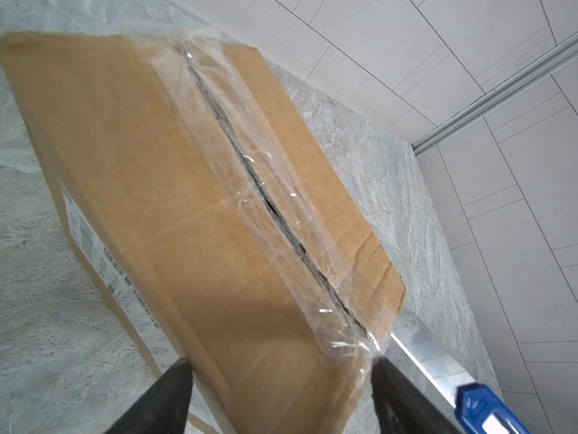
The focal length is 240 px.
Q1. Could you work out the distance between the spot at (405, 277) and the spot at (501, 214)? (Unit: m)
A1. 0.371 m

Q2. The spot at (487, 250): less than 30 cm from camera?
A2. No

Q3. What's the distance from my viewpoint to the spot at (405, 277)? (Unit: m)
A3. 0.473 m

